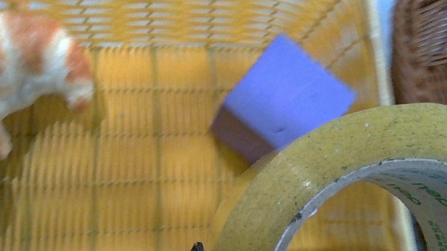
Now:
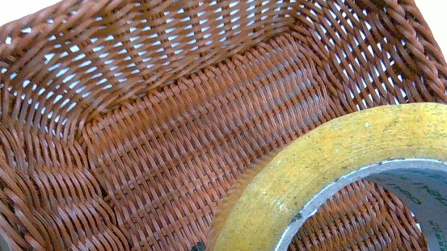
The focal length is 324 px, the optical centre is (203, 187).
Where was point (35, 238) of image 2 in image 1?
hidden
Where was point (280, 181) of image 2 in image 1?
moved
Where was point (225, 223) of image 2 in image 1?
moved
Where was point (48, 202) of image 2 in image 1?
hidden
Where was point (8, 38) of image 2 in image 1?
out of view
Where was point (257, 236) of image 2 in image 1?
moved
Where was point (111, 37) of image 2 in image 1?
out of view
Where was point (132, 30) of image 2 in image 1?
out of view
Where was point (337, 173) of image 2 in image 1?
moved
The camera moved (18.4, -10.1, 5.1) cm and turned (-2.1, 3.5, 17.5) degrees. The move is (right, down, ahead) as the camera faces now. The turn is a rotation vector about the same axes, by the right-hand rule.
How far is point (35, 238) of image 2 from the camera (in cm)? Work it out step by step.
Match in image 1: hidden, so can't triangulate
Depth by eye ≈ 14.5 cm
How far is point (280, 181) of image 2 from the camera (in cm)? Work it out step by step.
Match in image 1: it moved, so can't triangulate
Depth by eye ≈ 8.3 cm
